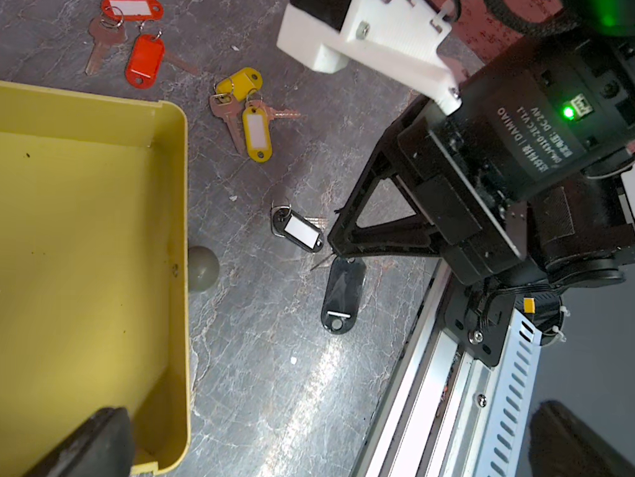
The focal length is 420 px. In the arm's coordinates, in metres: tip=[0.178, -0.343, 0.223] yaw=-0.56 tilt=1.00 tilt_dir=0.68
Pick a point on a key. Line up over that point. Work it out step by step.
Key: at (224, 106)
Where the gripper would land: (180, 413)
Error right in the image ≈ 0.003 m
Error up in the image ≈ 0.220 m
Image right, in the arm's axes = (cos(yaw), sin(yaw)) = (cos(-0.56), sin(-0.56)) = (0.847, -0.531)
Image up, in the arm's axes = (-sin(yaw), cos(yaw)) = (0.531, 0.847)
Move = error right * image right + error up * image up = 0.003 * (0.847, -0.531) + 0.220 * (0.531, 0.847) = (0.119, 0.185) m
Goal = tip + move = (0.178, -0.343) + (0.119, 0.185) = (0.297, -0.158) m
Distance to move = sqrt(0.119^2 + 0.185^2) = 0.220 m
Already lined up (within 0.02 m)? 0.220 >= 0.02, so no
